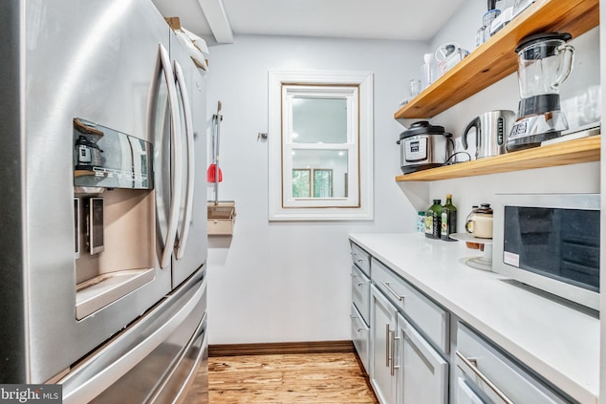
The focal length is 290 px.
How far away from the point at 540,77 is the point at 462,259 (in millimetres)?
801

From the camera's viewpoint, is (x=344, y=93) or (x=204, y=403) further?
(x=344, y=93)

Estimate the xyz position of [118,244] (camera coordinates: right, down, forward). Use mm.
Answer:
(-483, 109, 764)

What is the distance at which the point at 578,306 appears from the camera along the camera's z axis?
828 mm

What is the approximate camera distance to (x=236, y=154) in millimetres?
2170

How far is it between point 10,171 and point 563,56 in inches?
61.2

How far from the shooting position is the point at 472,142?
5.84 feet

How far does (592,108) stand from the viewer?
1.03 metres

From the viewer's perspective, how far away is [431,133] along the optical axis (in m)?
1.86

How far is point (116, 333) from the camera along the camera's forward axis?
2.25 ft

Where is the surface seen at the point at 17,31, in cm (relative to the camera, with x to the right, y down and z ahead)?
(-45, -27, 46)

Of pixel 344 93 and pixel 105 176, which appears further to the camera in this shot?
pixel 344 93

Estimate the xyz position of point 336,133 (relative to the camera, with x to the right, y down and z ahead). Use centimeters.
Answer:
(27, -55, 233)

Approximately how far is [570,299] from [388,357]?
86cm

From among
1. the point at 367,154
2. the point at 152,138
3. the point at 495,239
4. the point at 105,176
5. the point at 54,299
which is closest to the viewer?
the point at 54,299

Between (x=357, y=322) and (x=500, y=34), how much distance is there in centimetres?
175

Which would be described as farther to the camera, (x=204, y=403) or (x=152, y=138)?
(x=204, y=403)

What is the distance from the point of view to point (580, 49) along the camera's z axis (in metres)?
1.08

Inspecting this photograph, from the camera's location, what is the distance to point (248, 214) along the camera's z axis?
2.19 m

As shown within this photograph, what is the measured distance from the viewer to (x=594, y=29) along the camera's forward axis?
1.03 meters

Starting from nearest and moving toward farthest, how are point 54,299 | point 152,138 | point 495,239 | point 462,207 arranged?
point 54,299, point 152,138, point 495,239, point 462,207

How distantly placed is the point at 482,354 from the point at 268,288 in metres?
1.64

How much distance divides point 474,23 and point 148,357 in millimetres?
2277
